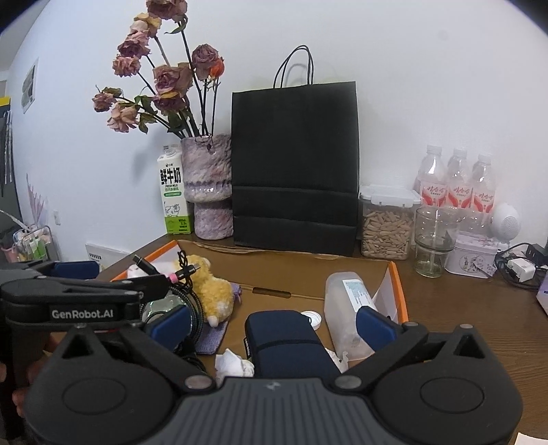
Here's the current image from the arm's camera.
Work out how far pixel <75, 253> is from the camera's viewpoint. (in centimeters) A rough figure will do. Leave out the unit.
117
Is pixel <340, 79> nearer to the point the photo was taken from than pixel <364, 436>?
No.
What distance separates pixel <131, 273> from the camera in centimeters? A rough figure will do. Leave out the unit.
27
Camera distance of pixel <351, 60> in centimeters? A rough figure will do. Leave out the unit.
42
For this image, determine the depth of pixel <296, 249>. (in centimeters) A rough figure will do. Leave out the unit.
51
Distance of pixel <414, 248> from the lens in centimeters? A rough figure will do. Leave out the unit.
44
